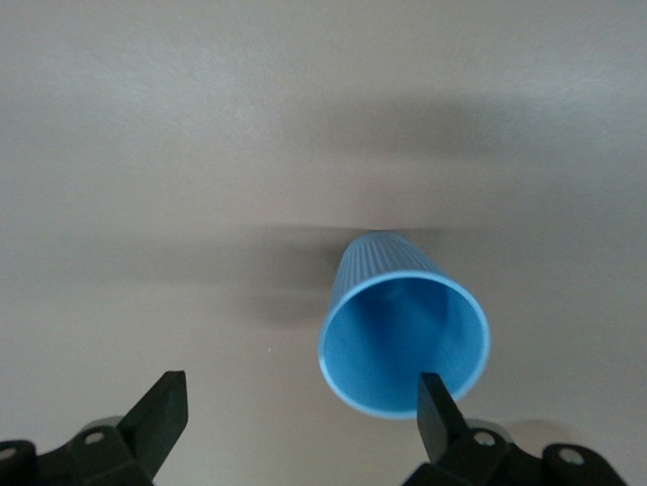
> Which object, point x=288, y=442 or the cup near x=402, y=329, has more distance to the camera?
point x=288, y=442
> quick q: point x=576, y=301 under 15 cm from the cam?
no
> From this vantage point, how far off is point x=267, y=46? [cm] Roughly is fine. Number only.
24
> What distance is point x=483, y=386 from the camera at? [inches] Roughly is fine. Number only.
13
